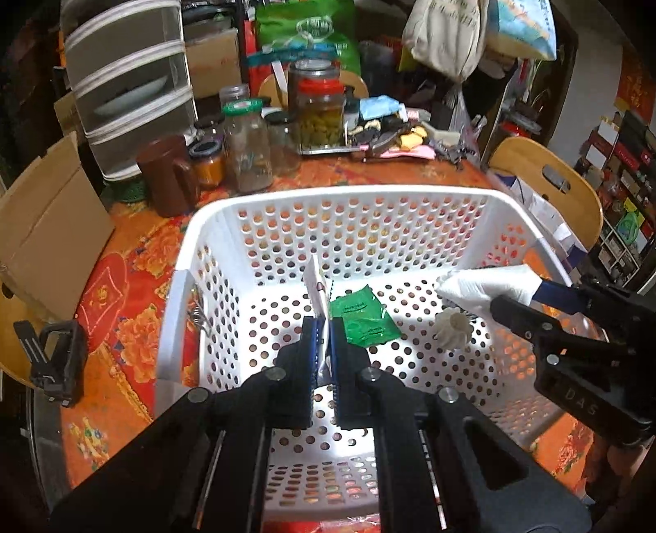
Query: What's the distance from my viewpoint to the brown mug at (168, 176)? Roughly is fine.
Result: The distance from the camera to the brown mug at (168, 176) is 12 inches.
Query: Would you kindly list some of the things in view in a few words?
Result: White basket, green packet, glass jars, cardboard box, plastic drawers, chairs
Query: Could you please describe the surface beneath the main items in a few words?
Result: Table with an orange floral tablecloth
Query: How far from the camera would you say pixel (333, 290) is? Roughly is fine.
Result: From where the picture was taken, pixel (333, 290) is about 11 inches away.
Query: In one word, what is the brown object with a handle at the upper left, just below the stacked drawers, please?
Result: Mug
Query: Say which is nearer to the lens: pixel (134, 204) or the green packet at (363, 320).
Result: Comparing pixel (134, 204) and the green packet at (363, 320), the smaller distance from the camera belongs to the green packet at (363, 320).
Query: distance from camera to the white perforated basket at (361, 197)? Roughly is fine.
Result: From the viewpoint of this photo, the white perforated basket at (361, 197) is 8 inches away.
